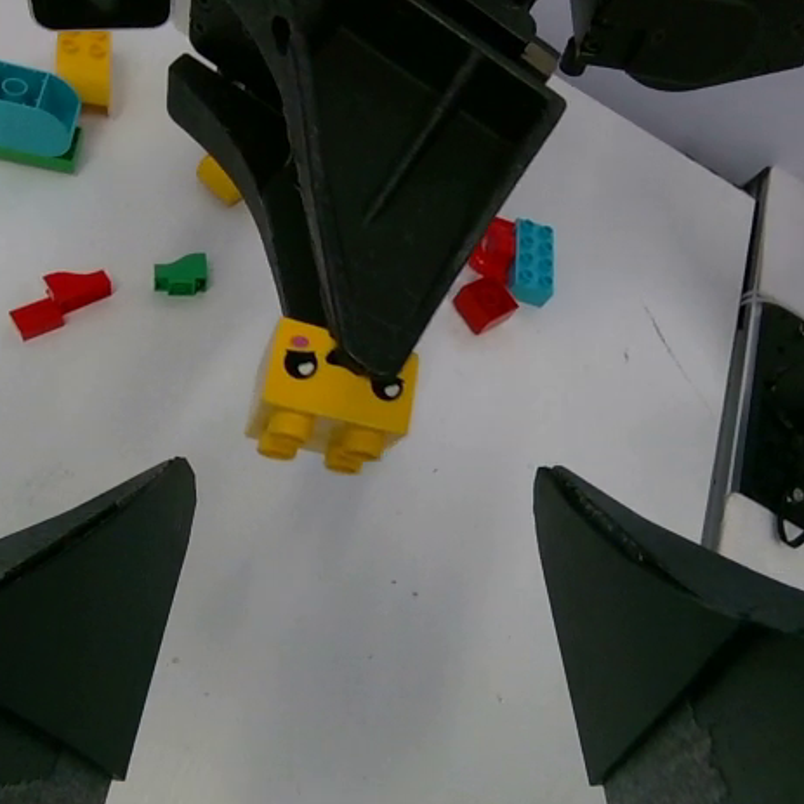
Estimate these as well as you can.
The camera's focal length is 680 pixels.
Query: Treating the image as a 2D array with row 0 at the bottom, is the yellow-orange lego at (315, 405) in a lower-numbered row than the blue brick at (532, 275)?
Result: Yes.
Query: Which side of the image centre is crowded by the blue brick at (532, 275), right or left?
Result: Right.
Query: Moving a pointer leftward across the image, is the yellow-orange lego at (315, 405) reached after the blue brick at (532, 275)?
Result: Yes.
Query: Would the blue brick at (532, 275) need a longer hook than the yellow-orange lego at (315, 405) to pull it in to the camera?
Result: Yes.
